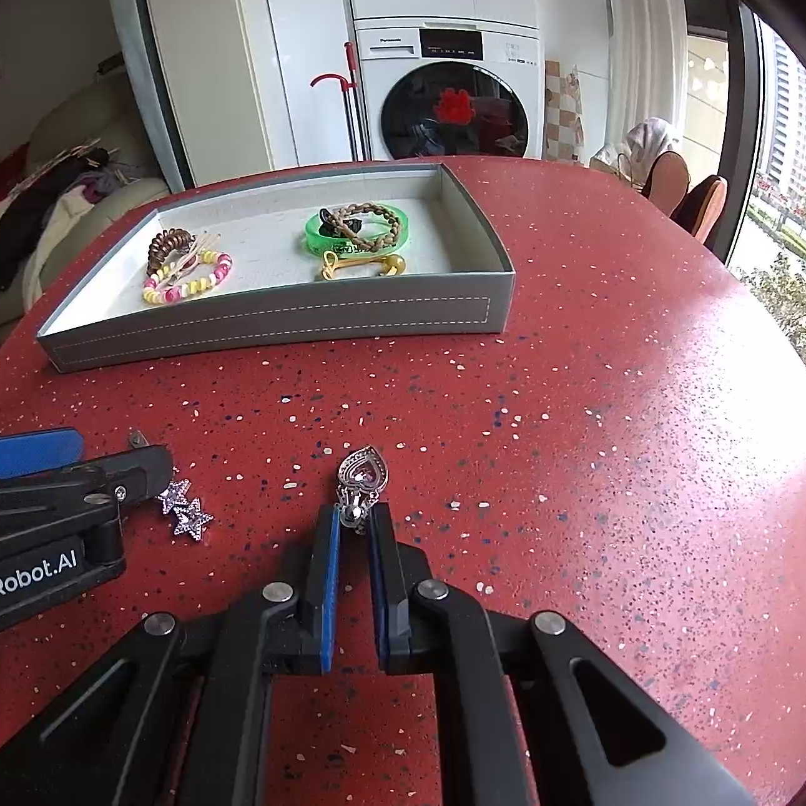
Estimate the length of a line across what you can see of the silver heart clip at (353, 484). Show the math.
Real span ≈ 1.8 cm
Endpoints: (336, 476), (379, 497)
Apparent span = √((379 - 336)² + (497 - 476)²) = 48 px
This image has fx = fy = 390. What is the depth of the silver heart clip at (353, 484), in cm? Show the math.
Distance = focal length × real span / apparent span = 390 × 1.8 / 48 = 14.6 cm
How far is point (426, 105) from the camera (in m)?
0.908
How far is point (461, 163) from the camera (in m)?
0.399
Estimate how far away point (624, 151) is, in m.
0.631
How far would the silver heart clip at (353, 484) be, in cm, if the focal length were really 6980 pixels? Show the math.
Distance = focal length × real span / apparent span = 6980 × 1.8 / 48 = 261.8 cm
